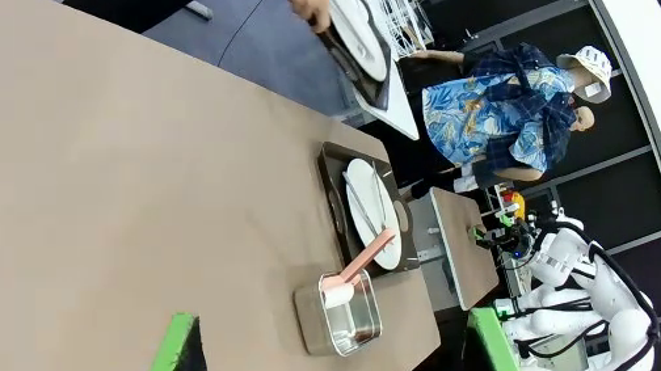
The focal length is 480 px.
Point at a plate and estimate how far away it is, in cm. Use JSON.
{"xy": [360, 171], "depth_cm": 104.4}
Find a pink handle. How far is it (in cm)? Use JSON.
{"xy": [350, 269], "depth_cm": 71.2}
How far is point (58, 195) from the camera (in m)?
0.402
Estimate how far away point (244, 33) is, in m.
2.538
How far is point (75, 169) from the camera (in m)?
0.429
